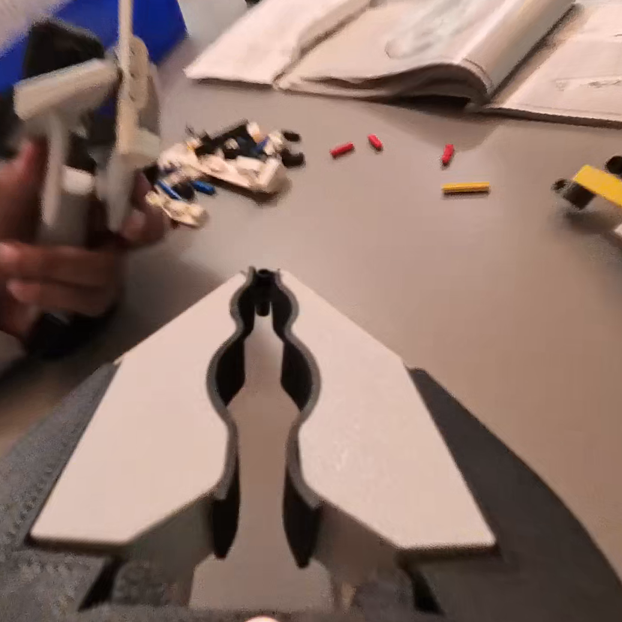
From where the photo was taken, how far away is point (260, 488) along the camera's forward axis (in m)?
0.194

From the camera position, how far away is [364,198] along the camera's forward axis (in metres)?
0.291

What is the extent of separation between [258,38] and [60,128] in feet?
1.082

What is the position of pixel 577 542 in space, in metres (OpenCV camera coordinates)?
(0.035, 0.031, 0.068)

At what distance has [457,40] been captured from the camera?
317 mm

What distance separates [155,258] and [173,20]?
383 millimetres

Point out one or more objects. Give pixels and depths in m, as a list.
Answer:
- open instruction booklet [438,39]: 0.335 m
- grey table [406,300]: 0.235 m
- yellow axle [466,188]: 0.267 m

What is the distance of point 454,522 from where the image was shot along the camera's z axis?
68mm

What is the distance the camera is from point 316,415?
0.084 meters

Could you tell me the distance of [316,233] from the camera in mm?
284

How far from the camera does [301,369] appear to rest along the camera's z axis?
0.101m

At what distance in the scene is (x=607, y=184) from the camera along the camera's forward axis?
214 millimetres

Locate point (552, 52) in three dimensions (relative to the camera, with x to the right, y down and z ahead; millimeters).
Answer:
(149, -164, 325)

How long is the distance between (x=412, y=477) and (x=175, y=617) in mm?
39
